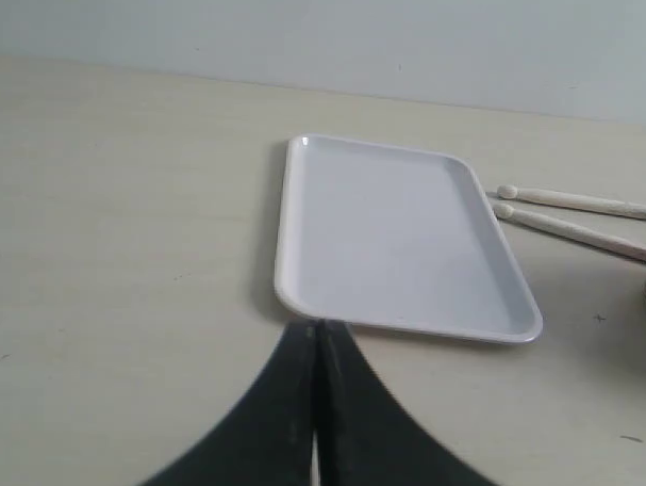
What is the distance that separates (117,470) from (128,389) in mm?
47

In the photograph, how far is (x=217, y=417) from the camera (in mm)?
298

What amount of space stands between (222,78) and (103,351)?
43.0cm

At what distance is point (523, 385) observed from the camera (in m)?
0.353

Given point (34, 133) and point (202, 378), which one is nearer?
point (202, 378)

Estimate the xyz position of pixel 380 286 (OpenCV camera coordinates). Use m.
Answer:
(0.044, 0.033, 0.402)

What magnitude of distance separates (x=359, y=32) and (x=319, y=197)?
26.8 centimetres

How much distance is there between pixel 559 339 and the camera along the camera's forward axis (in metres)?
0.393

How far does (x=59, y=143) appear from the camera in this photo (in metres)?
0.480

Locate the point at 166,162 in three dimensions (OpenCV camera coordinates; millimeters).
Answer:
(-146, -75, 485)

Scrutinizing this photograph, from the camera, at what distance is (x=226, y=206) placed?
1.473 feet

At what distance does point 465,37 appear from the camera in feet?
2.134

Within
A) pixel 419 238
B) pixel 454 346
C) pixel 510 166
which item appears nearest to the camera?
pixel 454 346

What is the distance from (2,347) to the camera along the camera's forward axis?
12.14 inches

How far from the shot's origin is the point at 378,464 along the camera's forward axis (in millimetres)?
67

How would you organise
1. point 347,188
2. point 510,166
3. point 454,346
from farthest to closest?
point 510,166
point 347,188
point 454,346

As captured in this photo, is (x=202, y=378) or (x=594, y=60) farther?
(x=594, y=60)

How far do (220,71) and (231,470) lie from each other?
2.101ft

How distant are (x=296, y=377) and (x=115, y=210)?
0.371 m

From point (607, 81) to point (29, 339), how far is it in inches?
29.23

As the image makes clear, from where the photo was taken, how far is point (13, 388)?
291 millimetres

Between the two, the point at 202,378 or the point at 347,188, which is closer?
the point at 202,378

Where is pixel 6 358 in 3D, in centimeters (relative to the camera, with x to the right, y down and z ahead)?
(-18.1, 6.6, 30.4)
